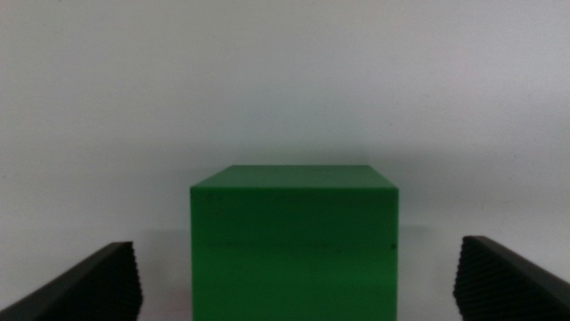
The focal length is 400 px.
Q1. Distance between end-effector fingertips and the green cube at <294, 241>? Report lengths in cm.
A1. about 2.4 cm

